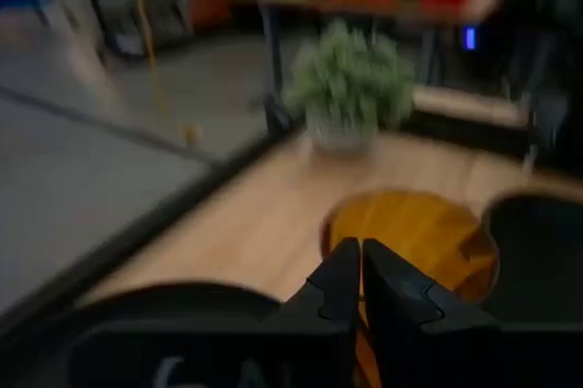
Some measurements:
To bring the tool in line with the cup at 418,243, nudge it right.
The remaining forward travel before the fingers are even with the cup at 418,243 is 0.069 m.
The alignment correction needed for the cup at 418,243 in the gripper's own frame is 0.034 m to the right and 0.031 m down.
